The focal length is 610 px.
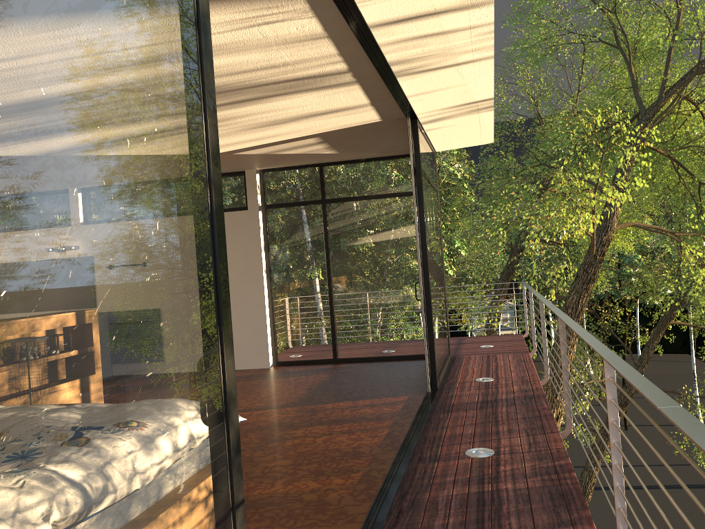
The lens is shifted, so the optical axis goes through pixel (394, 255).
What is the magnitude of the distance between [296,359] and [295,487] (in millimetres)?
4326

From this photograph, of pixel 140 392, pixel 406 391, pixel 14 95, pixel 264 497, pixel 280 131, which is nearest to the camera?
pixel 14 95

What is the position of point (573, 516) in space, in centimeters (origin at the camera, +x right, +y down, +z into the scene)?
(78, 115, 268)

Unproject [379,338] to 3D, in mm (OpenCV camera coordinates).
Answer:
(-189, 1015, 7433)

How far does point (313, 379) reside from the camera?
6523 millimetres

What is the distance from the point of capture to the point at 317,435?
433cm

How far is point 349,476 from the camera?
343 cm

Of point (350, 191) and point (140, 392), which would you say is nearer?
point (140, 392)

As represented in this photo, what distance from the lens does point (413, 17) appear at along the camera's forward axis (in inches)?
134

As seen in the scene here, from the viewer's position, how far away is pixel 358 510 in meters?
2.95

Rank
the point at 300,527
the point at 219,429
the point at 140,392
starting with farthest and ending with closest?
the point at 300,527 > the point at 219,429 > the point at 140,392

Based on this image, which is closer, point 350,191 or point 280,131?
point 280,131

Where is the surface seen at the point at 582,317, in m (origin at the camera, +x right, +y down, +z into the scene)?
(3.03, 1.01, 9.87)

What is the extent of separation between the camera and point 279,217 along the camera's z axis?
763cm

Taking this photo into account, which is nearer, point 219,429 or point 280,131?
point 219,429

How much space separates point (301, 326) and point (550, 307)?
12.7 ft

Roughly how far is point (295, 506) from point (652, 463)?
111ft

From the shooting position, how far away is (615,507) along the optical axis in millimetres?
2339

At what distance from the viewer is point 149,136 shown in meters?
1.09

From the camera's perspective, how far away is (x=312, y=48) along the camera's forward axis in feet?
11.5

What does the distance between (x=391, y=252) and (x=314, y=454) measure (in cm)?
378

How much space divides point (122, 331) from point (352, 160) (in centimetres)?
664

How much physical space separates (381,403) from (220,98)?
2769mm
